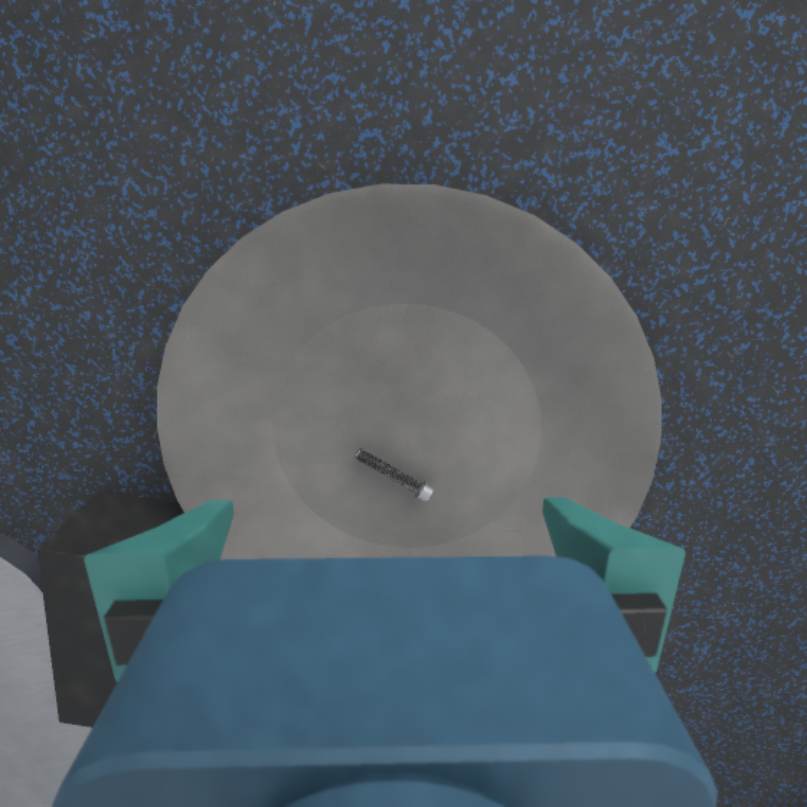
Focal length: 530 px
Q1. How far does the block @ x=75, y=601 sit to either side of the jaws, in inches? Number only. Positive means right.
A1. -5.6

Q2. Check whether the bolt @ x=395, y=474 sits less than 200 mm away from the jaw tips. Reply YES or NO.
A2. YES

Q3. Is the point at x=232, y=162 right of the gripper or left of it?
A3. left

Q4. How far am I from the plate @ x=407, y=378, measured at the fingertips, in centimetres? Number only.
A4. 8.4

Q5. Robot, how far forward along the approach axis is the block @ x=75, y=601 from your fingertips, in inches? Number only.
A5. 1.9

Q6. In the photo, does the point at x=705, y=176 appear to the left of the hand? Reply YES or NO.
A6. NO

